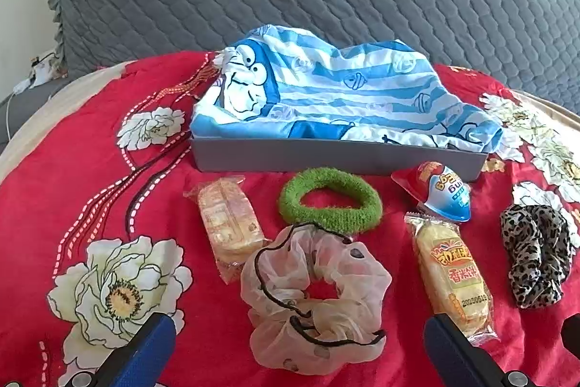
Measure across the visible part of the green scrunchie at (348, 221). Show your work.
Actual size ≈ 8.3 cm
Edge pixels: (283, 190), (382, 209)
Apparent size = √((382 - 283)² + (209 - 190)²) = 101 px
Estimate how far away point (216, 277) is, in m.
0.21
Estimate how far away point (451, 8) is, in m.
0.52
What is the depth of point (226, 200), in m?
0.23
